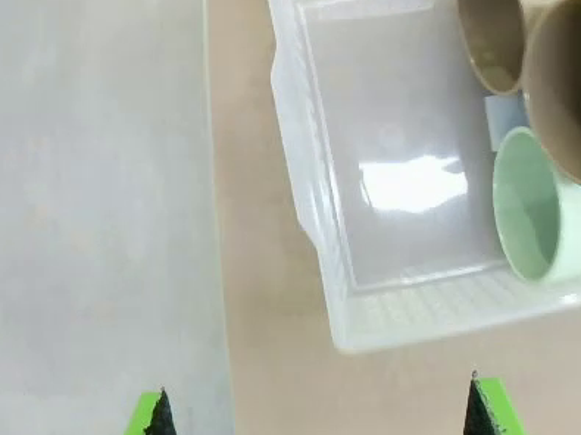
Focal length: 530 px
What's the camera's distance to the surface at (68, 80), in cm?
About 120.1 centimetres.
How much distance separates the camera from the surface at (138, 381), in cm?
The surface at (138, 381) sits about 125.1 centimetres away.
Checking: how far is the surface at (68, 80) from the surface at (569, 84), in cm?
That's roughly 121.3 centimetres.
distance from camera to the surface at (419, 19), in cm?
Looks like 31.6 centimetres.
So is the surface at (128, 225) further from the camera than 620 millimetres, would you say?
yes
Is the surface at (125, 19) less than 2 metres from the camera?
yes
